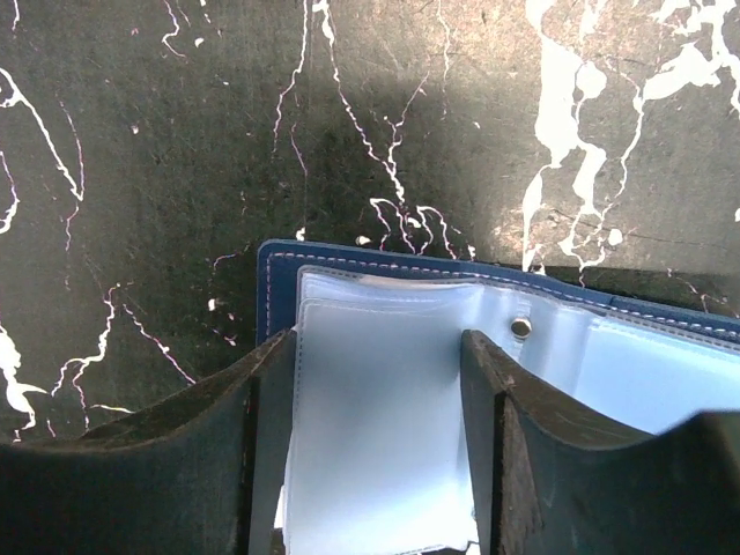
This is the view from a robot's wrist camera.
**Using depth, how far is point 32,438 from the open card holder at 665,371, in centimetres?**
20.5 centimetres

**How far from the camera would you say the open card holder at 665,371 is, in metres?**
0.136 metres

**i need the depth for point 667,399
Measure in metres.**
0.138 metres

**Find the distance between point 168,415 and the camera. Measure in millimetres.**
85 millimetres

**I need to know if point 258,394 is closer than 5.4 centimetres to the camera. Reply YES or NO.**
NO

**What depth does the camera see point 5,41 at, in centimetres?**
13.4 centimetres

